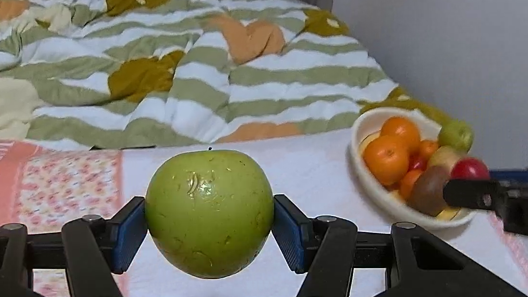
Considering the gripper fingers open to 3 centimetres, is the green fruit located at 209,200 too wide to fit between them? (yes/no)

yes

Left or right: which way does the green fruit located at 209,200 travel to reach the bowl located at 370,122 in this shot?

right

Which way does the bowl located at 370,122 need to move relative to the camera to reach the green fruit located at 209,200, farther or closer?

closer

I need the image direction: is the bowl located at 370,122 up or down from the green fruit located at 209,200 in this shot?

up

